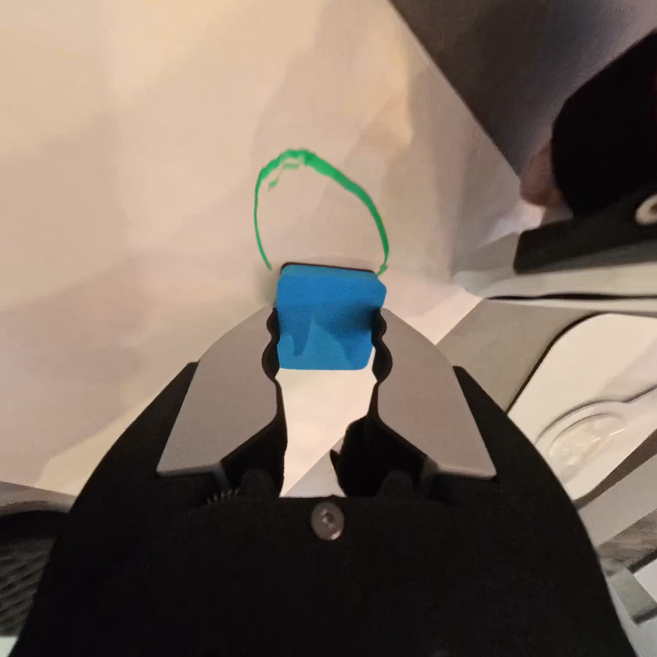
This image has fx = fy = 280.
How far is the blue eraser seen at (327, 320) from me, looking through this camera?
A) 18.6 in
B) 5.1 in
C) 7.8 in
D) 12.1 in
B
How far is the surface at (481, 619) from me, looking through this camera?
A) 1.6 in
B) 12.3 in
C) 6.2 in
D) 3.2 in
A
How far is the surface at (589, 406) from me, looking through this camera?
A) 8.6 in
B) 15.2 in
A
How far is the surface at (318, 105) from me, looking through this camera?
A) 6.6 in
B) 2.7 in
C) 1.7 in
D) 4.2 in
D
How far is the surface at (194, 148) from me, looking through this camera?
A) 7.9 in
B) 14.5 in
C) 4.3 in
C
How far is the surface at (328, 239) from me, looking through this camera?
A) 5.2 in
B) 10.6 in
A
